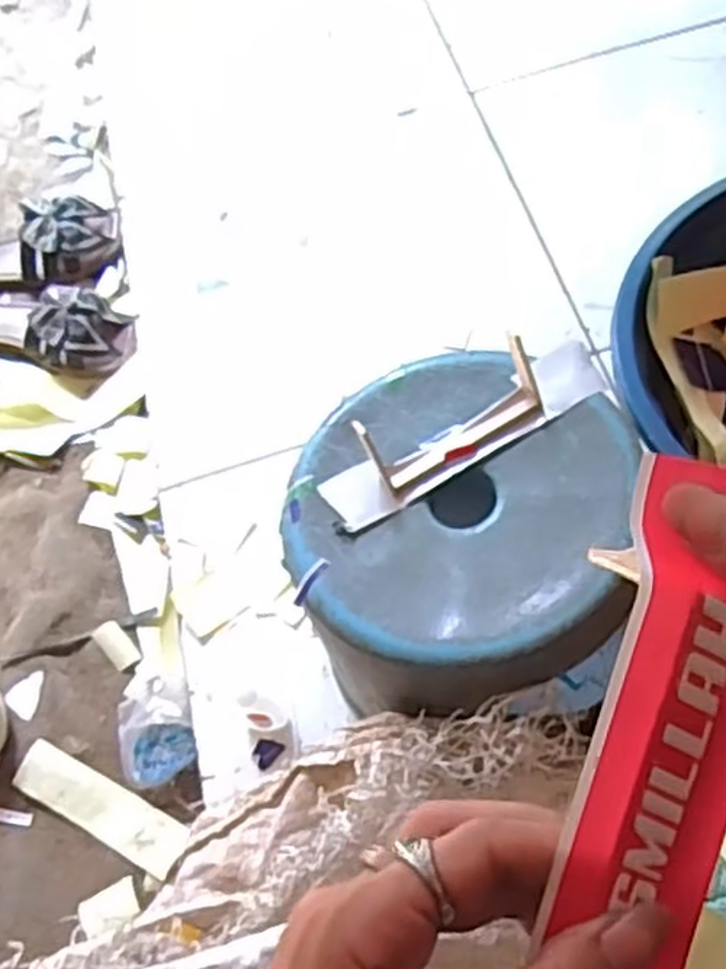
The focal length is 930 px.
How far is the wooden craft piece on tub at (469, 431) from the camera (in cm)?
57.7
